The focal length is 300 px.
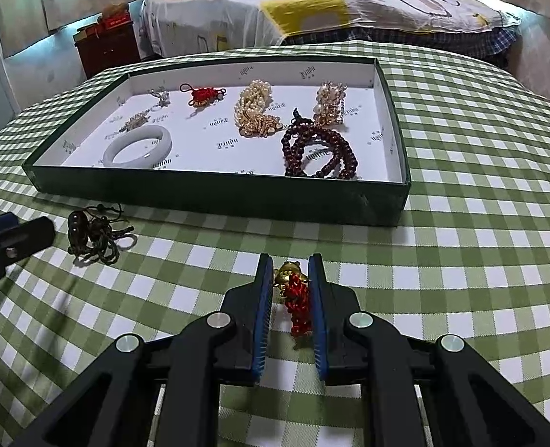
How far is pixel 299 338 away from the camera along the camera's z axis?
133mm

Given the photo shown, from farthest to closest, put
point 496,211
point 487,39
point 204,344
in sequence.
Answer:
point 487,39, point 496,211, point 204,344

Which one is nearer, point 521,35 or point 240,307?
point 240,307

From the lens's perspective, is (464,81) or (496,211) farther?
(464,81)

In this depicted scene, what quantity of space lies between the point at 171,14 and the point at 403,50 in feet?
3.726

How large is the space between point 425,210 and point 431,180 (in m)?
0.032

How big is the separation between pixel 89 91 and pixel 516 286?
62.7cm

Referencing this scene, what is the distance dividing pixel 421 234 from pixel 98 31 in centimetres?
232.6

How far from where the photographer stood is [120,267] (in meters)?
0.168

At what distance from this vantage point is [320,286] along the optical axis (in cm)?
9.5

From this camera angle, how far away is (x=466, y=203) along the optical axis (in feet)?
0.570

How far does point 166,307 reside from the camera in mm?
149

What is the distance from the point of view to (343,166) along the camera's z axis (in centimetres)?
20.2

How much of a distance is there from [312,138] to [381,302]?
0.146 meters

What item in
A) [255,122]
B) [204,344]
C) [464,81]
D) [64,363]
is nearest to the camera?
[204,344]

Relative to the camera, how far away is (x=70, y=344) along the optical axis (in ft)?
0.436

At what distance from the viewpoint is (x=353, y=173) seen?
189 millimetres

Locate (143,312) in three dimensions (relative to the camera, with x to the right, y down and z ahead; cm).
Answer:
(-7.2, 5.0, 14.7)

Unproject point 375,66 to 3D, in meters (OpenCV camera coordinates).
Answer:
(0.109, -0.169, 0.277)

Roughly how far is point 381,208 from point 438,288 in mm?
55

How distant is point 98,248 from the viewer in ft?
0.575

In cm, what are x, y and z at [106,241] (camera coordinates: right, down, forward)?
(-11.5, 1.5, 17.9)

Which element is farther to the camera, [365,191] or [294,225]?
[294,225]
